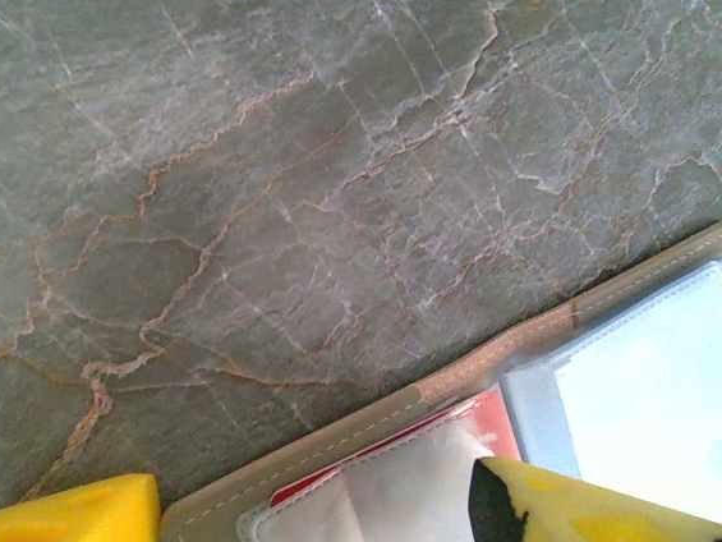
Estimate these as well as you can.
If the picture were mirrored vertically, on which side of the wallet at column 226, row 536 would the red credit card at column 484, row 410 show up, left or right? Format: JSON
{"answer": "right"}
Nudging the wallet at column 226, row 536 so it sits further from the image's vertical centre line means moving it which way, left or right? Format: JSON
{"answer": "left"}
If a crop mistakenly cut the red credit card at column 484, row 410 out of the photo, which half was removed, left or right? Format: JSON
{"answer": "right"}
If the photo were read like a map with north at the top, which of the wallet at column 226, row 536 or the red credit card at column 484, row 410 would be further south? Format: JSON
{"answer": "the wallet"}
